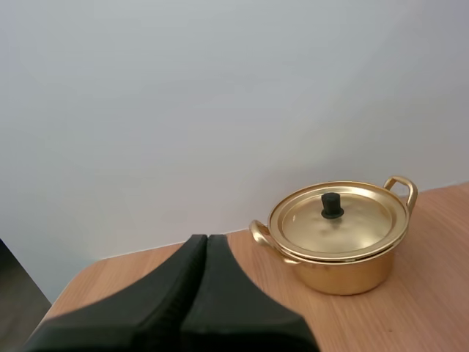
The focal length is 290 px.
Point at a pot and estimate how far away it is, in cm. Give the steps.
Location: (339, 231)
Edges: (261, 245), (407, 232)
Apparent size = sqrt((407 - 261)^2 + (245 - 232)^2) = 147 px
Real size: about 16.1 cm
Distance from the camera = focal length * real size / apparent size = 290 * 16.1 / 147 = 31.8 cm
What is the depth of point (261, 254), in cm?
44.4
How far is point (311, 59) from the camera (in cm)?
40.3
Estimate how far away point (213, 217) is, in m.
0.51
